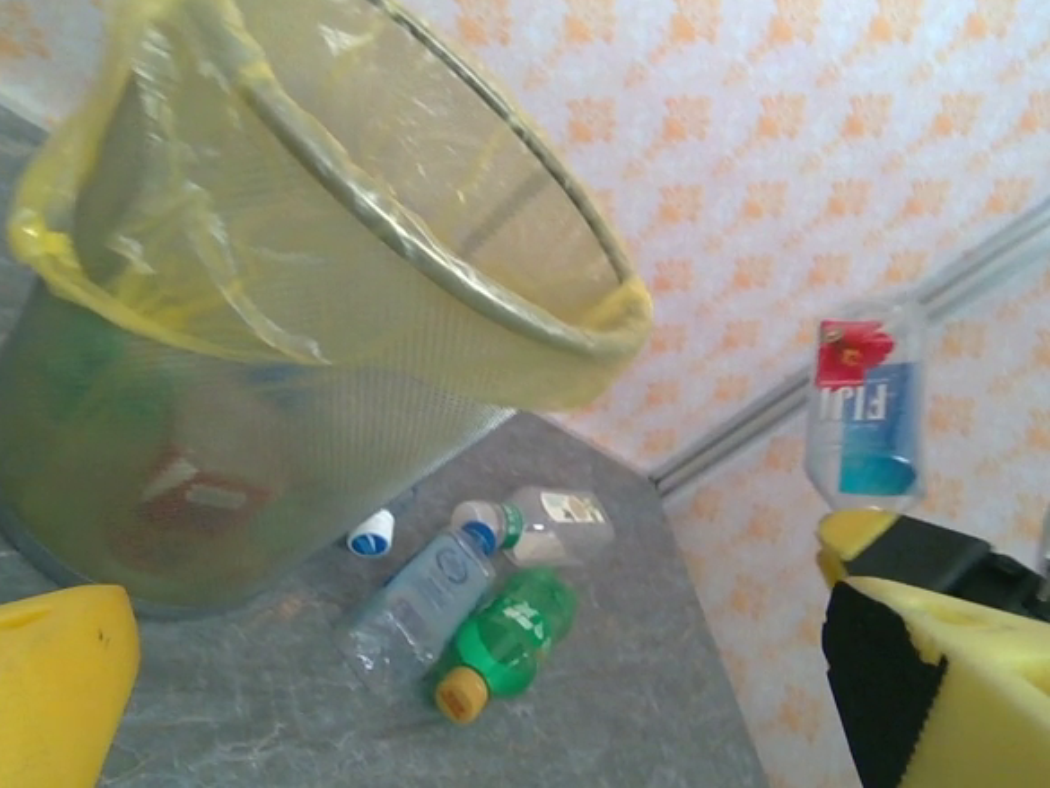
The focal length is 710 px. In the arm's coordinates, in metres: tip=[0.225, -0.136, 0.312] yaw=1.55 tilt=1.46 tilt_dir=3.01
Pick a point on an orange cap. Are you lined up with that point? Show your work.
Orange cap: at (462, 697)
Where the gripper would land if it went straight down: below the image
Error right in the image ≈ 0.230 m
Error up in the image ≈ 0.188 m
Image right, in the arm's axes = (cos(yaw), sin(yaw)) = (cos(1.55), sin(1.55)) = (0.021, 1.000)
Image up, in the arm's axes = (-sin(yaw), cos(yaw)) = (-1.000, 0.021)
Move = error right · image right + error up · image up = 0.230 · (0.021, 1.000) + 0.188 · (-1.000, 0.021) = (-0.183, 0.234) m
New position = tip + move = (0.225, -0.136) + (-0.183, 0.234) = (0.042, 0.098) m
Distance to move = √((-0.183)² + 0.234²) = 0.297 m
Lined up (within 0.02 m)? 0.297 ≥ 0.02, so no
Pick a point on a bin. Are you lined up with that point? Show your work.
Bin: at (316, 286)
Where the gripper would land if it went straight down: below the image
Error right in the image ≈ -0.019 m
Error up in the image ≈ 0.144 m
Image right, in the arm's axes = (cos(yaw), sin(yaw)) = (cos(1.55), sin(1.55)) = (0.021, 1.000)
Image up, in the arm's axes = (-sin(yaw), cos(yaw)) = (-1.000, 0.021)
Move = error right · image right + error up · image up = -0.019 · (0.021, 1.000) + 0.144 · (-1.000, 0.021) = (-0.144, -0.016) m
New position = tip + move = (0.225, -0.136) + (-0.144, -0.016) = (0.081, -0.152) m
Distance to move = √((-0.144)² + (-0.016)²) = 0.145 m
Lined up (within 0.02 m)? 0.145 ≥ 0.02, so no
